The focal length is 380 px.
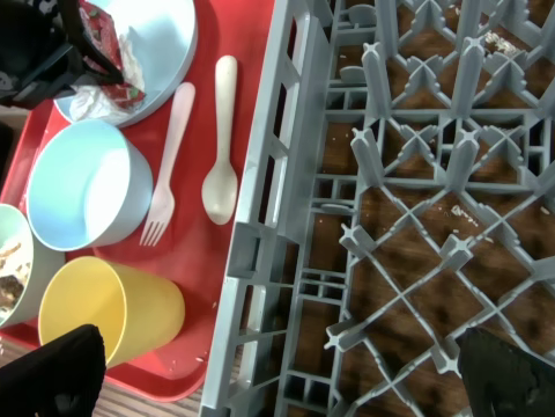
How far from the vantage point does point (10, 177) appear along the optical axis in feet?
1.339

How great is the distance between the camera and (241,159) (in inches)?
12.82

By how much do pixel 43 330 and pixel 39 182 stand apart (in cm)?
15.8

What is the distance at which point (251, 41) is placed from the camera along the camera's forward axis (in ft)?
1.149

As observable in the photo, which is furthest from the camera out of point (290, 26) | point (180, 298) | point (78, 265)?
point (180, 298)

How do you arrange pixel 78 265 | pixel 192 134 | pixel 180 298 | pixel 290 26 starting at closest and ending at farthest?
pixel 290 26 < pixel 78 265 < pixel 180 298 < pixel 192 134

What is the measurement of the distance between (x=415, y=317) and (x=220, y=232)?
0.542ft

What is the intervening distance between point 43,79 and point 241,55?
0.543ft

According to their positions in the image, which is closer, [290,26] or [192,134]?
[290,26]

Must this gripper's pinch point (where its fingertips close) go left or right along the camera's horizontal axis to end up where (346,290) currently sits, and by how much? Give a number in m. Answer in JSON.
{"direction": "right", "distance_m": 0.046}

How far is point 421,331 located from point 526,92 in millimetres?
174

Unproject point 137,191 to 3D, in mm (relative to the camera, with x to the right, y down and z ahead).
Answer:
(-119, -14, 318)

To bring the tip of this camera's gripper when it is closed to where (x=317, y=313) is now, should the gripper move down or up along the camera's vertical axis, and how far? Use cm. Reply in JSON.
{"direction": "down", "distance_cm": 4.2}

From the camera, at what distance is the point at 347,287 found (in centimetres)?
25.7

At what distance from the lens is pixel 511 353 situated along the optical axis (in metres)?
0.076

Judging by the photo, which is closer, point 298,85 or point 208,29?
point 298,85

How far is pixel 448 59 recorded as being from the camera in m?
0.264

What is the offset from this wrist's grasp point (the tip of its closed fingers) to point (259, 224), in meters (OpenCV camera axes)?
(-0.011, -0.026, 0.122)

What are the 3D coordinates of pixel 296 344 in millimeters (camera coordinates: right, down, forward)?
(14, 99, 274)

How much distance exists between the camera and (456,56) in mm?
264

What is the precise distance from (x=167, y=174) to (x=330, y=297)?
0.598 feet

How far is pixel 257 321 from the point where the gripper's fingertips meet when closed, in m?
0.133

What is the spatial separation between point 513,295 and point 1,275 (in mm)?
441

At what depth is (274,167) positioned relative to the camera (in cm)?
23.9

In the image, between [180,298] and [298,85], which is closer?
[298,85]

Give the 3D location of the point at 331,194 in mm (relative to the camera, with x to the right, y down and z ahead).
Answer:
(41, -11, 287)

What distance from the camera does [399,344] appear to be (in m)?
0.254
